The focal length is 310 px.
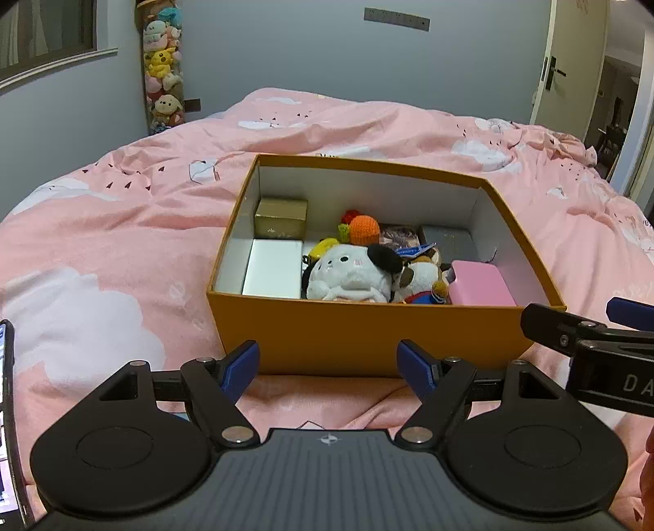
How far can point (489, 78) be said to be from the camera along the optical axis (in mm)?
1428

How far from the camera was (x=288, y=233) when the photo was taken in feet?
1.120

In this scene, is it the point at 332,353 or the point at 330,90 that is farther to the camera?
the point at 330,90

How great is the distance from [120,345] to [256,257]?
0.602ft

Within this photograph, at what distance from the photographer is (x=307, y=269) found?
0.321 meters

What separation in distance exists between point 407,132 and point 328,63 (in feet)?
4.384

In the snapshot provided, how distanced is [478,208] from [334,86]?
163.0cm

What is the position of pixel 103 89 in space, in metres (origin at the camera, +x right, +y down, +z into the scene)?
(-1.168, -0.954, 1.026)

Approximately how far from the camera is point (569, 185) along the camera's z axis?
2.140 feet

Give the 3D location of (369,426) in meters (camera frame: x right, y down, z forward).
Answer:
(0.034, 0.128, 0.233)

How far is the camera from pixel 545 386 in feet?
0.228

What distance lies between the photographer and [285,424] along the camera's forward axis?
0.216 metres

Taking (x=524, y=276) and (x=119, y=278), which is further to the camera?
(x=524, y=276)

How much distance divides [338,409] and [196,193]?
12.37 inches

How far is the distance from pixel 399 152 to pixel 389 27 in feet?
4.753

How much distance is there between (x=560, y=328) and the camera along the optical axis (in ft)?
0.336

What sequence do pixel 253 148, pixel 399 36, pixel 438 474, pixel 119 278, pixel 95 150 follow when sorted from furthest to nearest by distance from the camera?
1. pixel 399 36
2. pixel 95 150
3. pixel 253 148
4. pixel 119 278
5. pixel 438 474

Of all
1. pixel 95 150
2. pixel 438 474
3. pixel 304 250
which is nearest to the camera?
pixel 438 474

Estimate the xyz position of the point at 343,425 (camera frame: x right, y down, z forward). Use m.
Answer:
(0.012, 0.125, 0.231)

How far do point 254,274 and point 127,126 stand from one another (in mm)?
1747

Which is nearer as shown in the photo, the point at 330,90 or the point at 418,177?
the point at 418,177

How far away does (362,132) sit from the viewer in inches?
22.80

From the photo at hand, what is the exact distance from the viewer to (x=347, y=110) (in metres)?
0.671
